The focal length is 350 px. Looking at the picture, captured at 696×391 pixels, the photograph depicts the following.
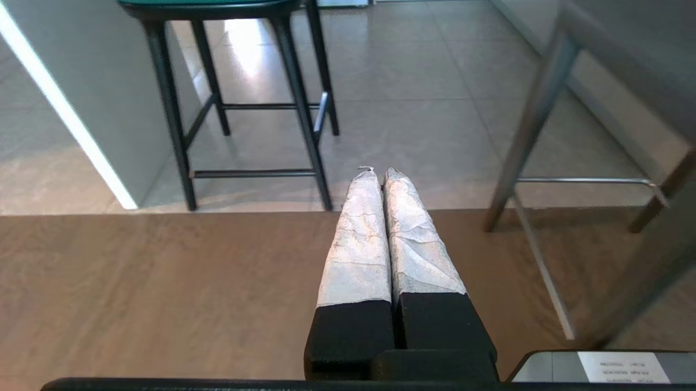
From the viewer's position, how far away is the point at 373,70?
1625mm

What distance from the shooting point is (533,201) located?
3.388 feet

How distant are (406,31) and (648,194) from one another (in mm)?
1409

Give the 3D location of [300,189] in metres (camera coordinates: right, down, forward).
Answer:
(-0.154, -0.036, 1.093)

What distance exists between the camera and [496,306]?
81.3 cm

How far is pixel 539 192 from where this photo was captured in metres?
1.056

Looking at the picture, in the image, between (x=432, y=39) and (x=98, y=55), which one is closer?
(x=98, y=55)

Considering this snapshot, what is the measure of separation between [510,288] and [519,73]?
112.2 cm

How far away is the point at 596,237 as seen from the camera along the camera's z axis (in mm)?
938

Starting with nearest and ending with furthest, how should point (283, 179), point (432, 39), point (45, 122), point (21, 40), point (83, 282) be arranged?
point (21, 40) → point (83, 282) → point (283, 179) → point (45, 122) → point (432, 39)

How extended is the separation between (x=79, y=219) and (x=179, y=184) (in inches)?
11.39

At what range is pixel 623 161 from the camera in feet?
3.736

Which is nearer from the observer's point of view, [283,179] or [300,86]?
[300,86]

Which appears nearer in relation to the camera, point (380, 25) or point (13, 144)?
point (13, 144)

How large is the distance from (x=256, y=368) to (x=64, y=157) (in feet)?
3.545

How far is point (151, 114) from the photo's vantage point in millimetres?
1111

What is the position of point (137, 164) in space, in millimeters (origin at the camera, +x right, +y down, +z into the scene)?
(-632, -109, 1042)

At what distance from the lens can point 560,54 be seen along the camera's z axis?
0.598m

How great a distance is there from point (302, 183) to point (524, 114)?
0.648 m

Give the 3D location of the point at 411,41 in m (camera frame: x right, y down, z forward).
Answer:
(0.321, -0.837, 1.847)

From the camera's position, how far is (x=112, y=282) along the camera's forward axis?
88.0cm

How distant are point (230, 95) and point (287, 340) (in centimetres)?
111.0

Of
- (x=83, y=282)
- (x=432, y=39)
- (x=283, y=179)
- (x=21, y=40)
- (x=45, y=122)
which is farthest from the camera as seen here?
(x=432, y=39)
